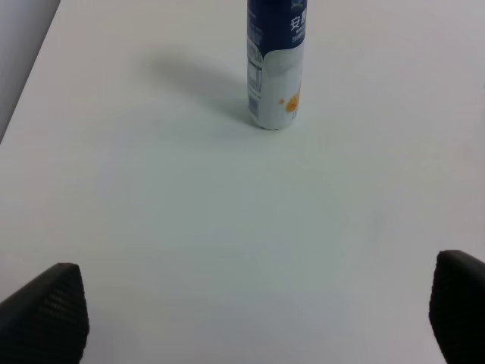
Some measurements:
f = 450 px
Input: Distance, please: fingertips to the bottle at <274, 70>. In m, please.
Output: 0.256 metres.
